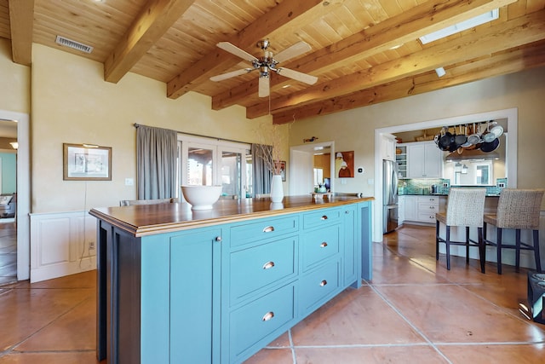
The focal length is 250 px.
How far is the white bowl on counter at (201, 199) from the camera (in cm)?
154.8
